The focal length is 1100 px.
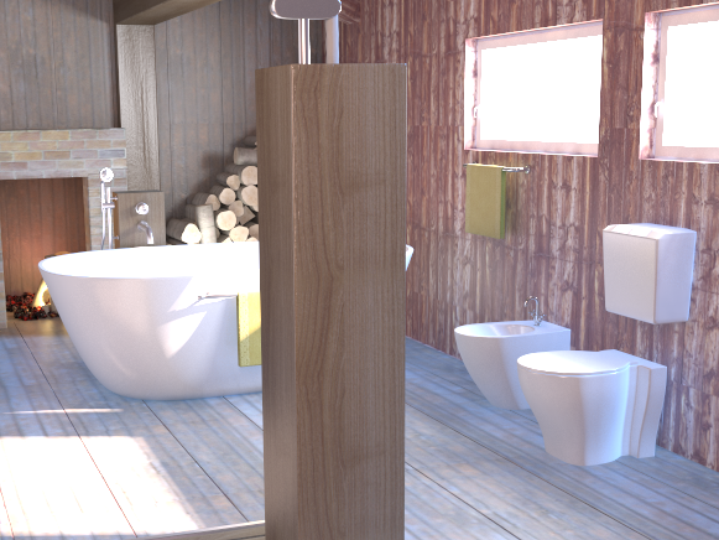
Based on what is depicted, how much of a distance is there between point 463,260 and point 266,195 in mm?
3772

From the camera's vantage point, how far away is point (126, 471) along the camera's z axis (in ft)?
13.9

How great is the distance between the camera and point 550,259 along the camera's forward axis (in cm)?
532

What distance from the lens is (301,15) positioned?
2525mm

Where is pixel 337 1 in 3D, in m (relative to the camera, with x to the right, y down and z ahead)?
(-0.05, -0.61, 2.55)

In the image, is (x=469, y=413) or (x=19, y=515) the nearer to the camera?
(x=19, y=515)

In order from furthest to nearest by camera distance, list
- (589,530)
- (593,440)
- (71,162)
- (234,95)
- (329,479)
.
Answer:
(234,95)
(71,162)
(593,440)
(589,530)
(329,479)

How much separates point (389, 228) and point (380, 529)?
2.23 feet

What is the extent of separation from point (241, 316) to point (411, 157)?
6.59ft

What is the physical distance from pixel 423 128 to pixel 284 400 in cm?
428

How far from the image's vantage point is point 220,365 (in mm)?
5253

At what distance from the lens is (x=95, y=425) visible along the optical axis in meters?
4.89

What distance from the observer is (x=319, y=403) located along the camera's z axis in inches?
93.2

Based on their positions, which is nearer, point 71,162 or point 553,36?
point 553,36

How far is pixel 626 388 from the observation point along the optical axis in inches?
173

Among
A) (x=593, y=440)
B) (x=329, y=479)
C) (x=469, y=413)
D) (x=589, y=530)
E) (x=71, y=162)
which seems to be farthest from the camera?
(x=71, y=162)

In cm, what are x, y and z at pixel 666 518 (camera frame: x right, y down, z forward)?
(104, 85, 380)

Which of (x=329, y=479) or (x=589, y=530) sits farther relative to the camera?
(x=589, y=530)

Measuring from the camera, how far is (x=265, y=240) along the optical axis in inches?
97.9

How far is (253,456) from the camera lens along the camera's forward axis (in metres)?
4.45

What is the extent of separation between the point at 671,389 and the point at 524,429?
0.66 m

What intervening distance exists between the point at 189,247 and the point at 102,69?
1.91 m

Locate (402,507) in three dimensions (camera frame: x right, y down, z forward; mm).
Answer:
(98, 537, 2480)
